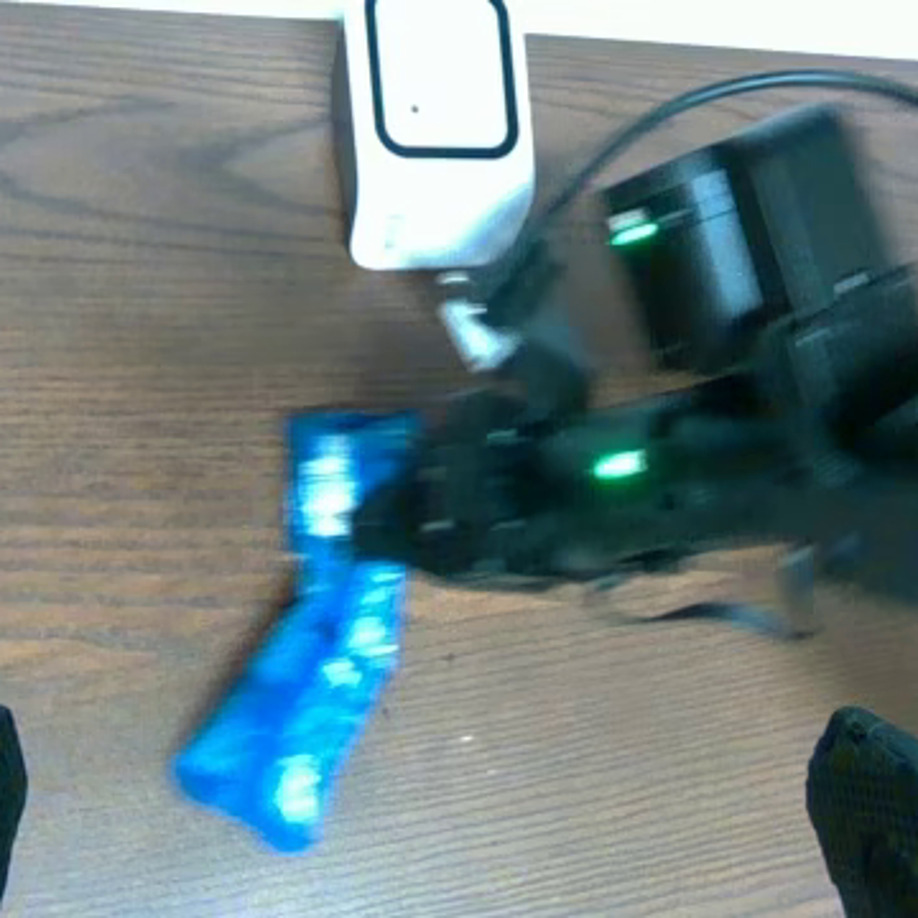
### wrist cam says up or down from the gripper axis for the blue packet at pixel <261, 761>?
Down.

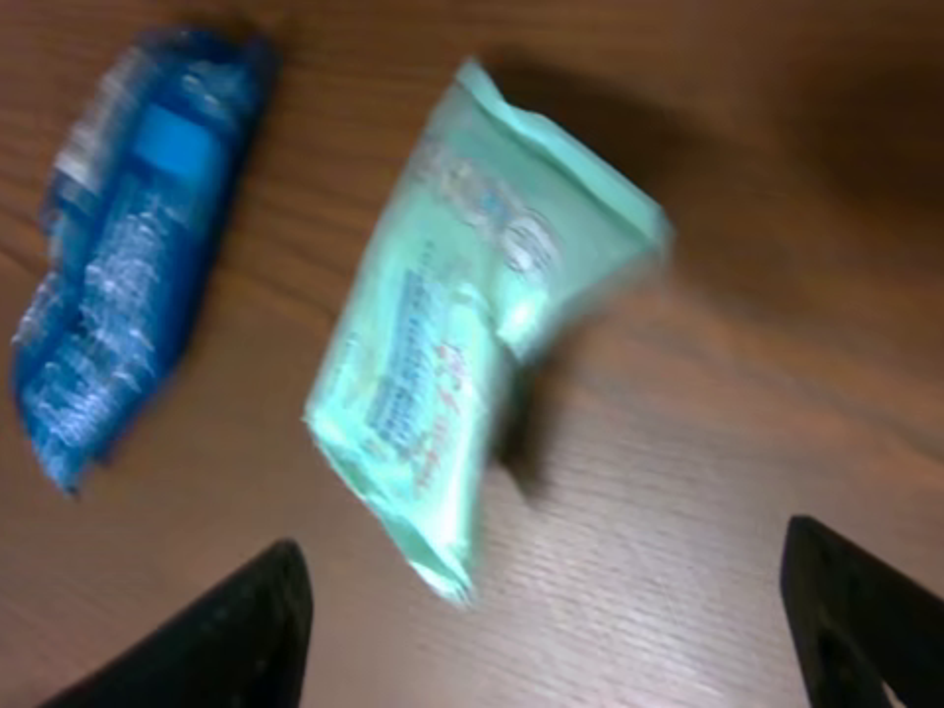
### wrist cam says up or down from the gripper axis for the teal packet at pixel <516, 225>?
Up.

